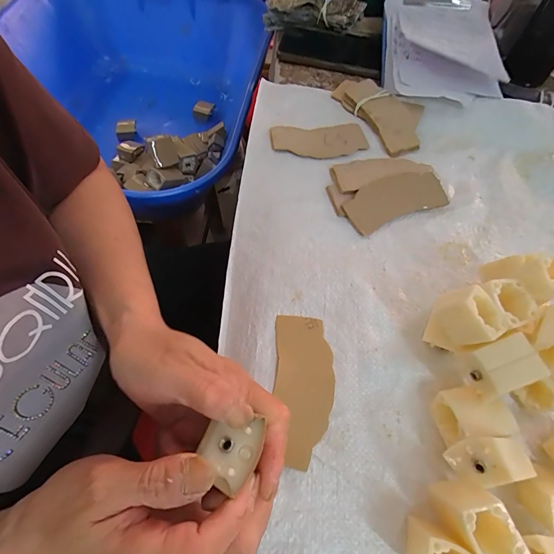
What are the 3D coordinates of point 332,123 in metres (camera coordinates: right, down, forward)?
(0.066, -0.183, 0.406)

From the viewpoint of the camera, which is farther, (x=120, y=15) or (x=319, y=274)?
(x=120, y=15)

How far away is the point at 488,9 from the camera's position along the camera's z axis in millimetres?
495

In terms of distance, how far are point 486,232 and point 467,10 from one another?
1.228 ft

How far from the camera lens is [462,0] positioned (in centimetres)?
50.8

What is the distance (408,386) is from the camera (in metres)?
0.269

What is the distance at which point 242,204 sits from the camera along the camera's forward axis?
13.83 inches

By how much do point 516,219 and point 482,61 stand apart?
0.662 feet

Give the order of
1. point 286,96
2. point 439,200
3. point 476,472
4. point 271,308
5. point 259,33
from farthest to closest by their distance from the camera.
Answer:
1. point 259,33
2. point 286,96
3. point 439,200
4. point 271,308
5. point 476,472

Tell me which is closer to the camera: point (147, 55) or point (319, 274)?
point (319, 274)

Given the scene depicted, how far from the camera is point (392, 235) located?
34.1 centimetres

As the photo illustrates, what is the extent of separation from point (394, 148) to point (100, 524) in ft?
1.358

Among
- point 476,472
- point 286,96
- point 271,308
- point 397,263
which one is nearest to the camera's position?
point 476,472

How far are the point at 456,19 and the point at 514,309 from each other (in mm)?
436

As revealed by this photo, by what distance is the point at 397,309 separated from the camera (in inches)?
11.91

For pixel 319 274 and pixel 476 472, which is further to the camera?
pixel 319 274

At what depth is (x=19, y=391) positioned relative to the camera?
220mm

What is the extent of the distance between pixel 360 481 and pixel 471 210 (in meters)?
0.297

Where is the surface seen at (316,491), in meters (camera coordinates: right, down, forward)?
(0.027, 0.146, 0.232)

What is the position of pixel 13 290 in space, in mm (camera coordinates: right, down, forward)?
(-152, 8, 197)

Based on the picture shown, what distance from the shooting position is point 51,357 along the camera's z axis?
0.756 feet

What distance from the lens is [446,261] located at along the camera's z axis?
1.086ft

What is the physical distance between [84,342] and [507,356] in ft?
0.946
